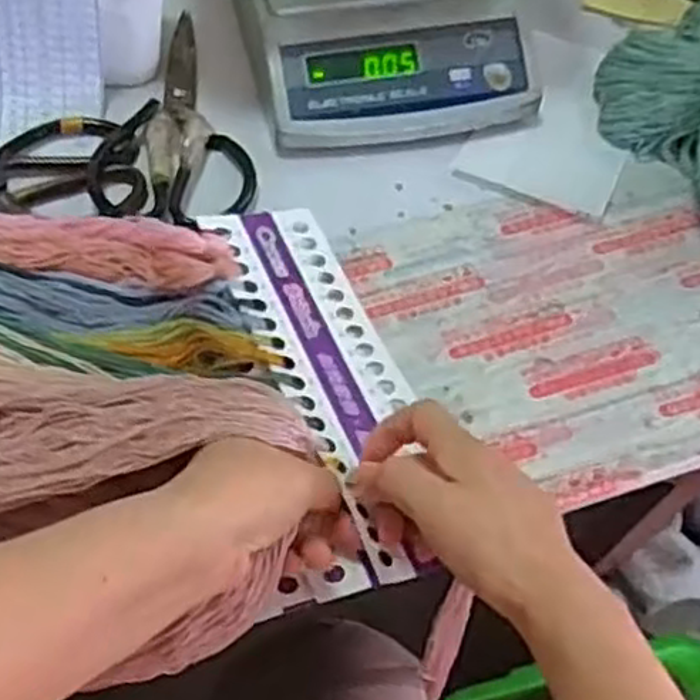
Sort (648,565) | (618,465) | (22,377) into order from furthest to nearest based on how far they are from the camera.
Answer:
(648,565)
(618,465)
(22,377)

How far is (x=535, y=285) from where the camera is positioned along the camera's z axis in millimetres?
604

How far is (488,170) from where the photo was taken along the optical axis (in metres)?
0.656

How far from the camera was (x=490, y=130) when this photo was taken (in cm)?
67.2

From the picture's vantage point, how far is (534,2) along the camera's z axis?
0.753 m

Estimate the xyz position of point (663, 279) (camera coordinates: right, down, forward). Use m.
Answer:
(0.192, -0.044, 0.617)

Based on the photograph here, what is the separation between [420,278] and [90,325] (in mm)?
209

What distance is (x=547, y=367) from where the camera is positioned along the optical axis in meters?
0.571

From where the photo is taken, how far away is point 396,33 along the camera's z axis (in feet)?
2.153

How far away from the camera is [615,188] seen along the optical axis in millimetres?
655

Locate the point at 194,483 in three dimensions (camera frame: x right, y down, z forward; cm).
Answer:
(-6.6, 5.6, 38.5)

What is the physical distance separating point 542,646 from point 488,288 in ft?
0.830

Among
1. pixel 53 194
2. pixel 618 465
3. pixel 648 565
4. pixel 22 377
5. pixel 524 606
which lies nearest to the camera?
pixel 524 606

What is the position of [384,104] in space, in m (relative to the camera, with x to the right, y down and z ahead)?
(0.022, -0.169, 0.651)

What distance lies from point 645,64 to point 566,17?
0.105m

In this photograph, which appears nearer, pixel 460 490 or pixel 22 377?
pixel 460 490

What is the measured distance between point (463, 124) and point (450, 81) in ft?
0.100

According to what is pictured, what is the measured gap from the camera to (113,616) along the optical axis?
352mm

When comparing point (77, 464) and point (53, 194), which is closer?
point (77, 464)

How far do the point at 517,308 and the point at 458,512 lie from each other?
0.677 ft

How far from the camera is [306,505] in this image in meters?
0.437

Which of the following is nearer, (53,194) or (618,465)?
(618,465)

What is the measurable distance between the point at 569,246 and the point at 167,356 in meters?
0.271
